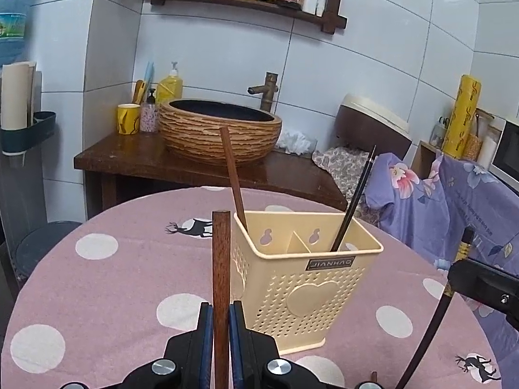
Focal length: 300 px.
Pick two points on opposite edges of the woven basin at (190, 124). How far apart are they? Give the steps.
Actual span ≈ 33.8 cm
Opposite edges: (159, 122), (275, 143)
Span in pixels = √((275 - 159)² + (143 - 122)²) = 118 px
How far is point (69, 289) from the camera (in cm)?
35.2
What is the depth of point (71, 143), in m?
0.792
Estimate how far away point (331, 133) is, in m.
1.111
